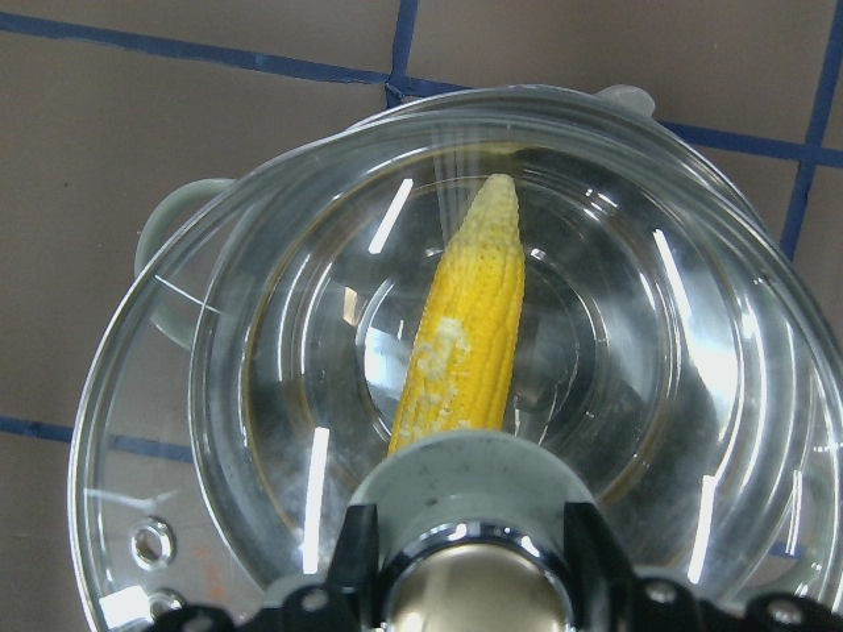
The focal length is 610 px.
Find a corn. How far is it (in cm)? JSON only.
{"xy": [464, 349], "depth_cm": 27.3}
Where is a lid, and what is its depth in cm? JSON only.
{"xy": [246, 408], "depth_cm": 22.6}
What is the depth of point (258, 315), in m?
0.216
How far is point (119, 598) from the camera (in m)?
0.183
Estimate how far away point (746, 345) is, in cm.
19.7
